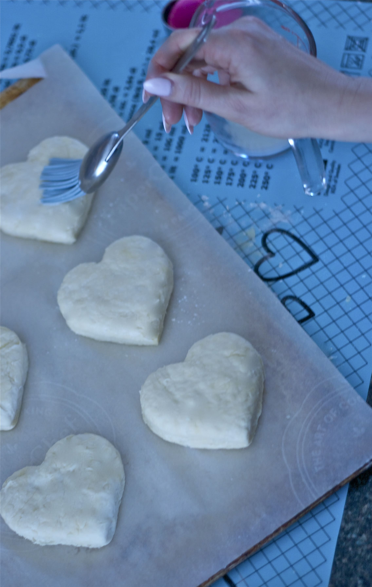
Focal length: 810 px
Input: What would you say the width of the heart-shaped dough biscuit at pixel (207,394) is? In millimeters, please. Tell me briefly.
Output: Looks like 80 millimetres.
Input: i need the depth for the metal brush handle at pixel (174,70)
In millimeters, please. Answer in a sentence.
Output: It's 508 millimetres away.
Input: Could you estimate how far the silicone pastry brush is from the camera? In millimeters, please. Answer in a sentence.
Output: The silicone pastry brush sits about 542 millimetres away.
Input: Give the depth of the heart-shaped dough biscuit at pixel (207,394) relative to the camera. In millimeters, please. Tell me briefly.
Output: Roughly 504 millimetres.
